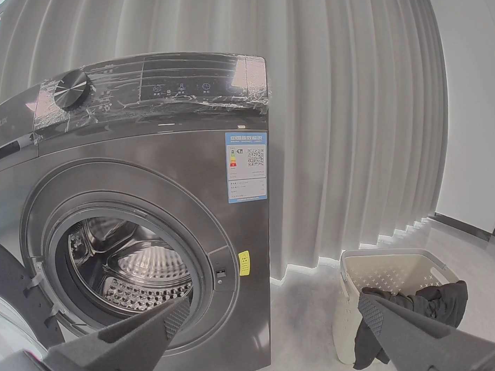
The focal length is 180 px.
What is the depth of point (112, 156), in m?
0.200
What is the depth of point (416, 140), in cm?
111.3
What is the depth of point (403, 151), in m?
1.082
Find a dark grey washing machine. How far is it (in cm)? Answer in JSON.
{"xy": [126, 171], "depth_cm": 21.6}
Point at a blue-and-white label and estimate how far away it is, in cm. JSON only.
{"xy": [245, 148], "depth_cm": 26.9}
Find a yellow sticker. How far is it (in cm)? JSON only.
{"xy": [245, 264], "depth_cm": 33.2}
